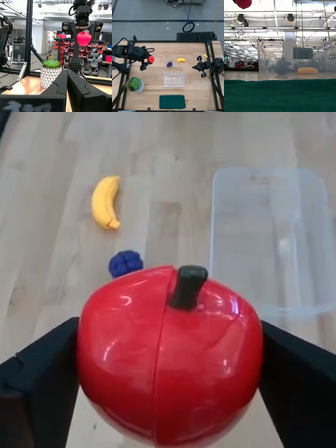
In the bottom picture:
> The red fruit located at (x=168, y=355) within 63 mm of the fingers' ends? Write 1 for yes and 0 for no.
1
